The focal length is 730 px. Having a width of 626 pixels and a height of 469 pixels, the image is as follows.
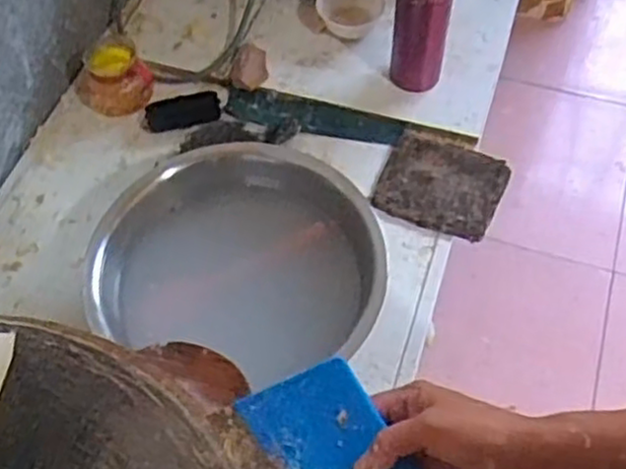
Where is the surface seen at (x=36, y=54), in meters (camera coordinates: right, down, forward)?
(-0.404, -0.263, 1.063)

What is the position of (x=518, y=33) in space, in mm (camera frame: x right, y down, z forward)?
(529, -518, 1895)

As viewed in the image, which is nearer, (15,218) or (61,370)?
(61,370)

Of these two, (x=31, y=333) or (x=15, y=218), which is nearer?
(x=31, y=333)

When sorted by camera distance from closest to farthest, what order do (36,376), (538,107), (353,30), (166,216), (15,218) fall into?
(36,376), (166,216), (15,218), (353,30), (538,107)

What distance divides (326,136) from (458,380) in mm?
614

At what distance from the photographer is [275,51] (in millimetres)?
1151

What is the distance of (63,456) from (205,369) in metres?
0.215

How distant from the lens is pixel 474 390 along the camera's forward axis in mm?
1432

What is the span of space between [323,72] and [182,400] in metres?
0.684

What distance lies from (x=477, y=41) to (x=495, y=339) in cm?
63.1

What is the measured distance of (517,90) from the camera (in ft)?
5.982

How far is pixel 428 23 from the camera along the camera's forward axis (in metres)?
1.010

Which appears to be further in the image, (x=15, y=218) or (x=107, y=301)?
(x=15, y=218)

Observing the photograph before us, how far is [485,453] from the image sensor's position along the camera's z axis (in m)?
0.473

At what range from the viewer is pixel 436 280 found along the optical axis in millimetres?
977

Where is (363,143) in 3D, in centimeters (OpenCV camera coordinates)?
(7.4, -13.4, 107.5)

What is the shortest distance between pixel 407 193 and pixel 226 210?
0.266 metres

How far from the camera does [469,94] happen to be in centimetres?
110.7

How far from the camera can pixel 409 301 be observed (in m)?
0.956

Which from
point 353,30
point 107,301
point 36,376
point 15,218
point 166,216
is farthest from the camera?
point 353,30

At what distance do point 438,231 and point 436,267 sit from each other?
52 millimetres

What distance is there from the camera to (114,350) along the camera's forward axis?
61.0cm
